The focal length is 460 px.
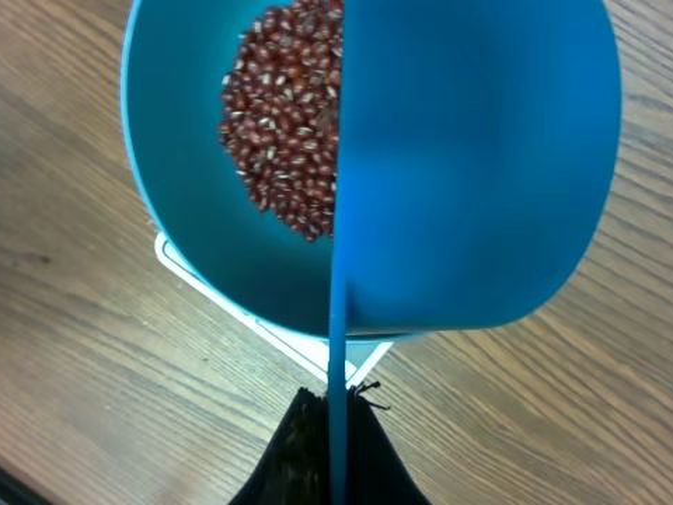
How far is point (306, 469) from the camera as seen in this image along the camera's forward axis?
0.06 m

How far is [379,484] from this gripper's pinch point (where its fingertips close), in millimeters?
37

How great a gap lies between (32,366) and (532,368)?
1.192ft

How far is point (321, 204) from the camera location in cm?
21.1

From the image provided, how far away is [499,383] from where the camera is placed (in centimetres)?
27.1

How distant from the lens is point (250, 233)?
21.3 centimetres

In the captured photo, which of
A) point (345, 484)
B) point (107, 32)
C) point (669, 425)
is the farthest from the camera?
point (107, 32)

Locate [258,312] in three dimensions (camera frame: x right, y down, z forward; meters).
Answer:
(-0.031, 0.024, 0.180)

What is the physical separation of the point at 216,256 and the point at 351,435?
0.14 meters

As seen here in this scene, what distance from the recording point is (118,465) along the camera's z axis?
0.36 meters

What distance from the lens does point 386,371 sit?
0.937 feet

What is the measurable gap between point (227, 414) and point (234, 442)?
0.074 feet

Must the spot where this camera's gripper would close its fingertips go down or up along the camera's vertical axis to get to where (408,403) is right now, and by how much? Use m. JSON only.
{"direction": "down", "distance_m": 0.061}

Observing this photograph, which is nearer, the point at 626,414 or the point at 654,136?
the point at 654,136

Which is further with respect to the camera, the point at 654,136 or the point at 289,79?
the point at 654,136

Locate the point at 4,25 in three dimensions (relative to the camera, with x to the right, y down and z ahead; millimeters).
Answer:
(-212, -145, 289)

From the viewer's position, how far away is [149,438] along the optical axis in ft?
1.13

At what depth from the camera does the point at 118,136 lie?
289 millimetres

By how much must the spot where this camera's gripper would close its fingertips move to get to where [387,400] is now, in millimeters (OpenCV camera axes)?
(32, 60, 195)

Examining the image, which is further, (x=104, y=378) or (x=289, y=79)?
(x=104, y=378)

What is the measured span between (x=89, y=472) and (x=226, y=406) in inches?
5.89

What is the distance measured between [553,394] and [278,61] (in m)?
0.24

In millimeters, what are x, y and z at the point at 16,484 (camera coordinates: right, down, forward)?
(-274, 199, 389)

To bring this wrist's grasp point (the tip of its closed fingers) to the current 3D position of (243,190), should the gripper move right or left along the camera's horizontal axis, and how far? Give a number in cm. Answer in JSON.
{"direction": "left", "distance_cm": 4.5}

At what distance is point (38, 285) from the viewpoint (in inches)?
13.13

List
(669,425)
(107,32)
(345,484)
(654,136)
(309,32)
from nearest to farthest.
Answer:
(345,484), (309,32), (654,136), (669,425), (107,32)

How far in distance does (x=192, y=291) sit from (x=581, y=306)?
23.8 cm
